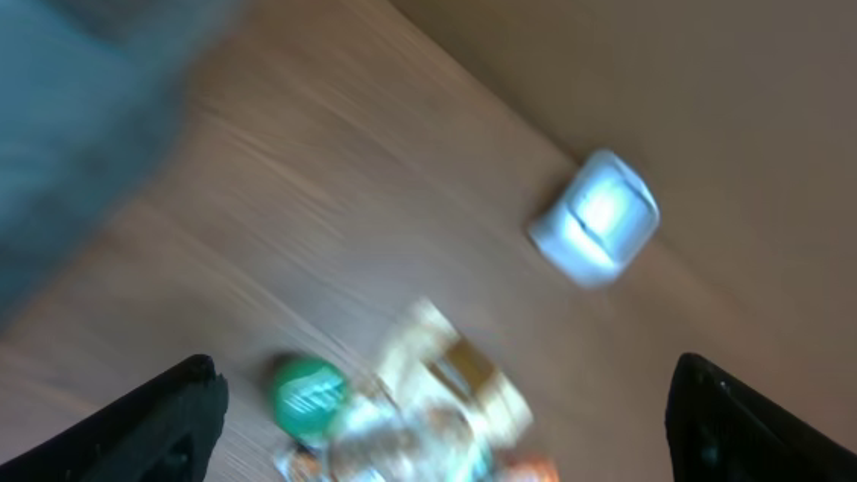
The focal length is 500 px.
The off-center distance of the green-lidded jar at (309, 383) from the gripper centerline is 9.5 cm left.
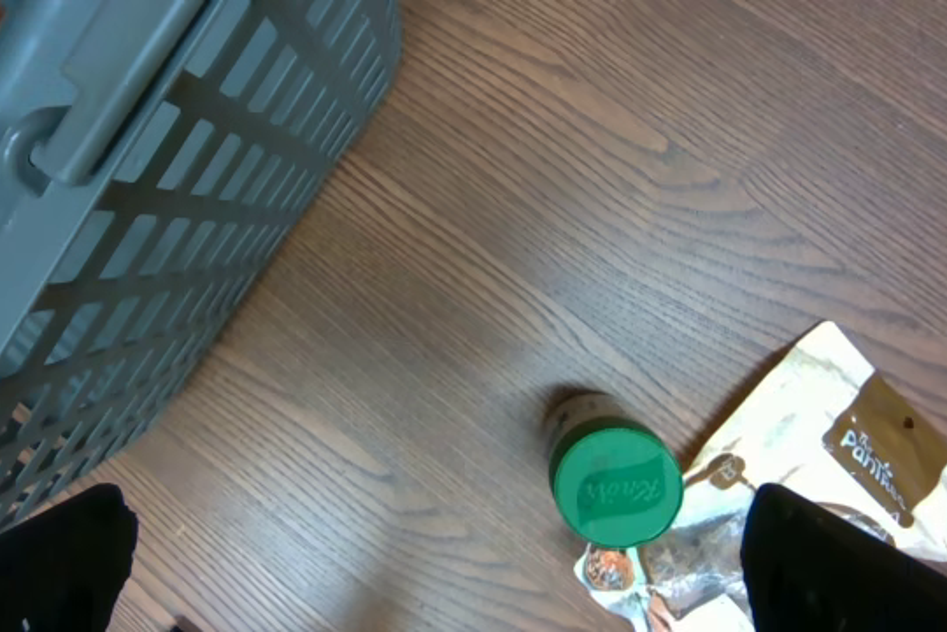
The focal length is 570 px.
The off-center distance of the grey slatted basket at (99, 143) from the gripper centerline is 7.5 cm left.
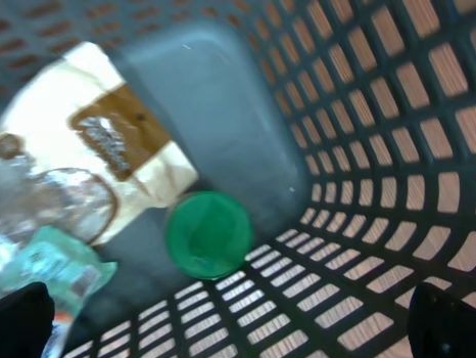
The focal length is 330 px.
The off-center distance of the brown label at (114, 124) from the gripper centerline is 8.8 cm left.
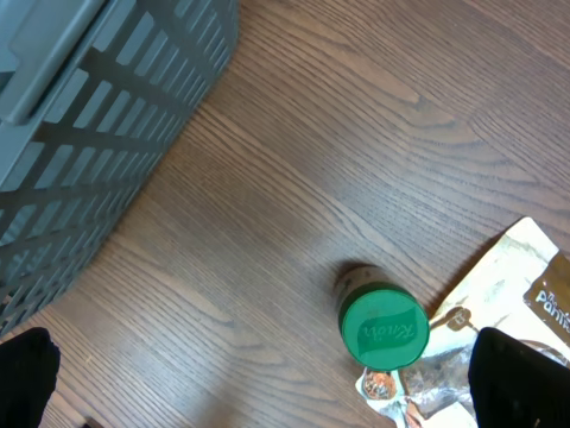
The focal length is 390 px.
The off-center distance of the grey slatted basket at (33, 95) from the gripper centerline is 7.4 cm left.
